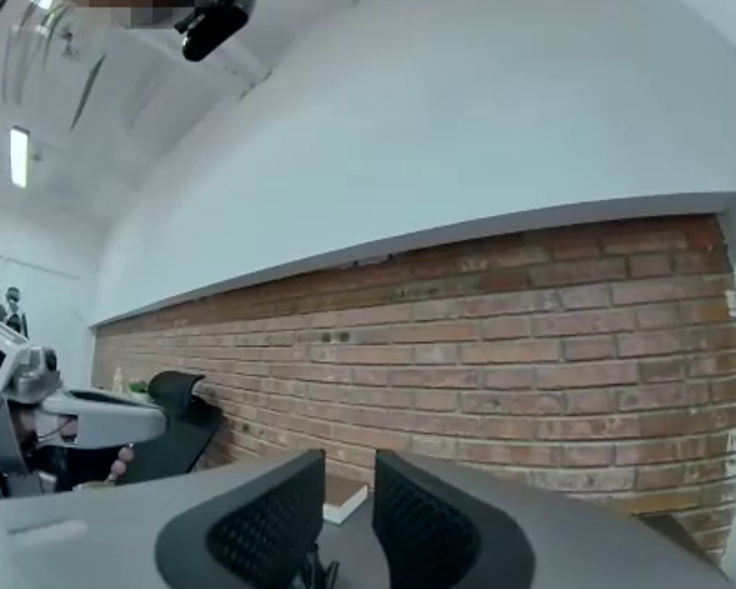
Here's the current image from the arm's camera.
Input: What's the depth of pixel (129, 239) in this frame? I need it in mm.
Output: Somewhere near 2139mm.
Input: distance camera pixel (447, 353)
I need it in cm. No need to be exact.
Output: Its depth is about 67cm.
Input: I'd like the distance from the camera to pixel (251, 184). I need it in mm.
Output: Roughly 1080mm from the viewpoint.
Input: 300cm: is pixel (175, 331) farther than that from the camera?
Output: no
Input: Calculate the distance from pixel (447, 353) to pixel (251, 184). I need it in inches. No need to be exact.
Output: About 40in, straight-line.
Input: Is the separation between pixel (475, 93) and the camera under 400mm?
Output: no
